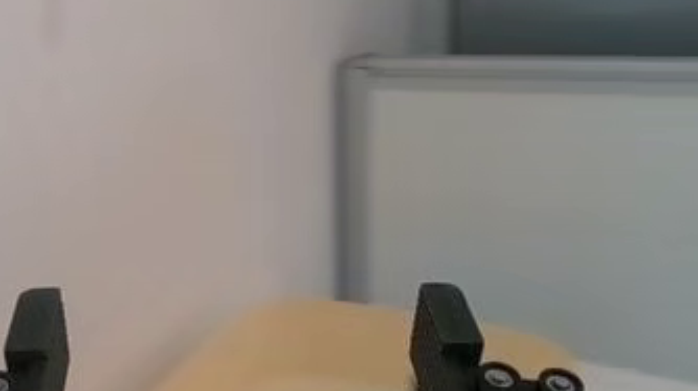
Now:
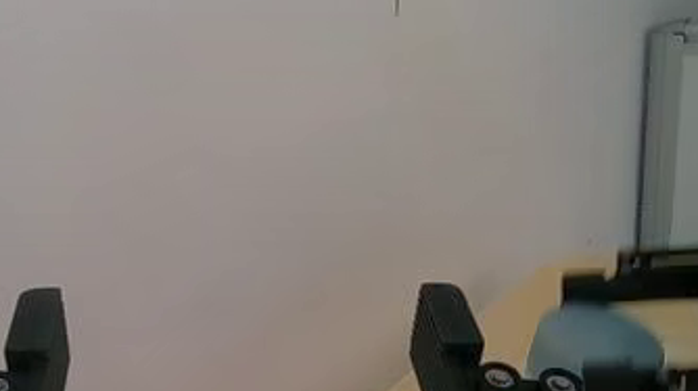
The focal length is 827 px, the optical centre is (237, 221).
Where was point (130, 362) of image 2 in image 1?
out of view
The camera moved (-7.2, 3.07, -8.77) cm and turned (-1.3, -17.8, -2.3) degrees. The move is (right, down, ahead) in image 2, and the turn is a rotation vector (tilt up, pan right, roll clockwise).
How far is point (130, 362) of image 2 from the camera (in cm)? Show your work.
Match in image 1: out of view, so can't triangulate
Depth by eye ≈ 46.0 cm
